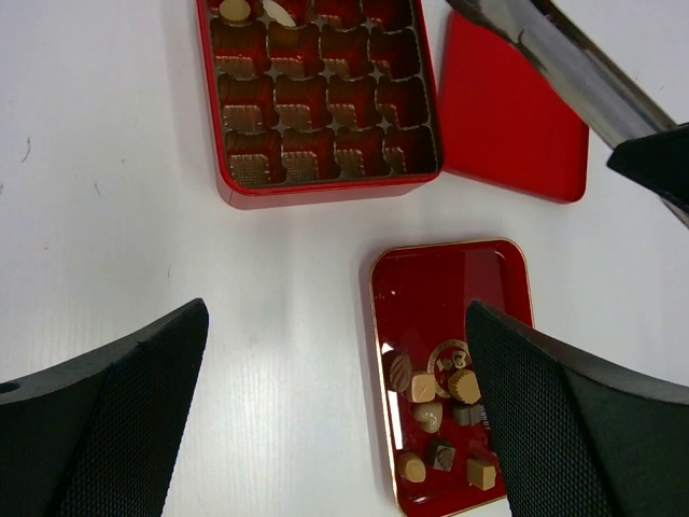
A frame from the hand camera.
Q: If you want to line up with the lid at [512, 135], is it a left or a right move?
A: right
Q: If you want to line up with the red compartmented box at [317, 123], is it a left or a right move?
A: left
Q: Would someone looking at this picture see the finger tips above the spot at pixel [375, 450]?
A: yes
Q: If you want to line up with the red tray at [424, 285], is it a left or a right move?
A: right
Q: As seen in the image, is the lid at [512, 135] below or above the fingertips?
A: above
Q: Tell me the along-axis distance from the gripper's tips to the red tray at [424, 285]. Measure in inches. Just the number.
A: 6.0
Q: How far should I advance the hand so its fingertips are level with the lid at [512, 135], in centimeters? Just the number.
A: 30.3
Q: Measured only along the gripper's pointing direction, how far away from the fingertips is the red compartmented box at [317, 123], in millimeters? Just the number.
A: 244
